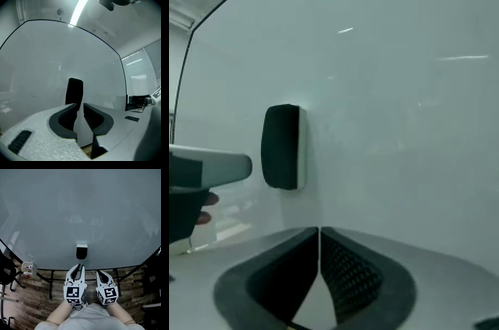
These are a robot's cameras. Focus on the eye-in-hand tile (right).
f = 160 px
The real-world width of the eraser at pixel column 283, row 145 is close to 59 millimetres.
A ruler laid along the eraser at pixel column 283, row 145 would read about 110 millimetres.
